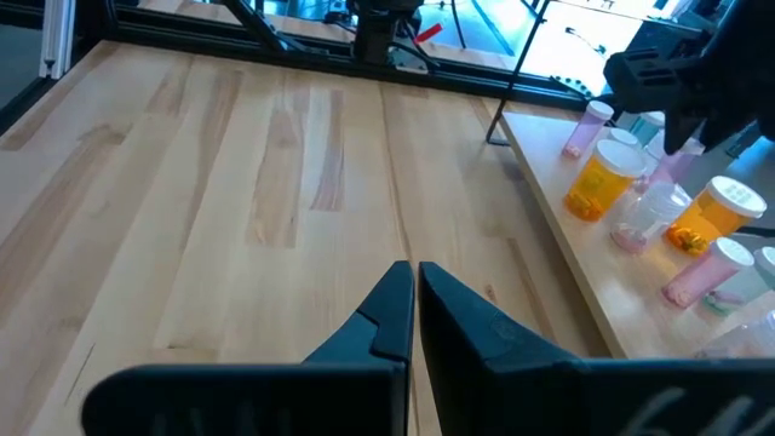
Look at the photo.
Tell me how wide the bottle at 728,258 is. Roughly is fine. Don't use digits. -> twenty-four millimetres
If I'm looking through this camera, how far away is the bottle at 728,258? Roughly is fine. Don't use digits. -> two hundred eighty millimetres
